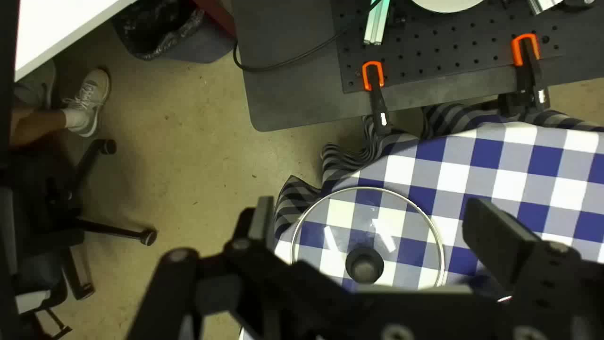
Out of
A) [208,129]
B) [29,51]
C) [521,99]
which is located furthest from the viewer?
[208,129]

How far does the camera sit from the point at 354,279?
0.545m

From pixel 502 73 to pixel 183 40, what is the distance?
2.881 ft

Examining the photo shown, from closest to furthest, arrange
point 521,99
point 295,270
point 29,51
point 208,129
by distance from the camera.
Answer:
point 295,270 → point 521,99 → point 29,51 → point 208,129

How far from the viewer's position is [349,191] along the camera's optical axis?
57.3 centimetres

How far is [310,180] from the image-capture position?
147.4 cm

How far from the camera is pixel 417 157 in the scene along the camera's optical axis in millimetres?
545

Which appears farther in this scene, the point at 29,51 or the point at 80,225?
the point at 80,225

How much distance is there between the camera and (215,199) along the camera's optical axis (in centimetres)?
156.5

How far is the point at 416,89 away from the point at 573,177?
0.259 metres

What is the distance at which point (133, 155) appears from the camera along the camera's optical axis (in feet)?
5.284

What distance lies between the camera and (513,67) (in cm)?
51.6

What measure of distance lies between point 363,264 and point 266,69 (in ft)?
1.165

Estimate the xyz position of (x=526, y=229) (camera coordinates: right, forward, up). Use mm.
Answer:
(83, 127, -22)

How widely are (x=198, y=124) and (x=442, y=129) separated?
109.0 cm

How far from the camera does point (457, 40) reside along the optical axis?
0.521m

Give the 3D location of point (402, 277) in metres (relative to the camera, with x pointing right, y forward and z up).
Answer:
(0.168, 0.575, -0.178)

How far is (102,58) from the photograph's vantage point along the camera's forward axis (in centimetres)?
157.5

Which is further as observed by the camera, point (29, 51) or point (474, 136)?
point (29, 51)

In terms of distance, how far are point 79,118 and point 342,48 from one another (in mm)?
1382

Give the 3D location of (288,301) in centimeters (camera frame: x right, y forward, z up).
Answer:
(-0.3, 8.8, -3.3)

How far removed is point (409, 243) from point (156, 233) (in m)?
1.387

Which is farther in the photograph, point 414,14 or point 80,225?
point 80,225
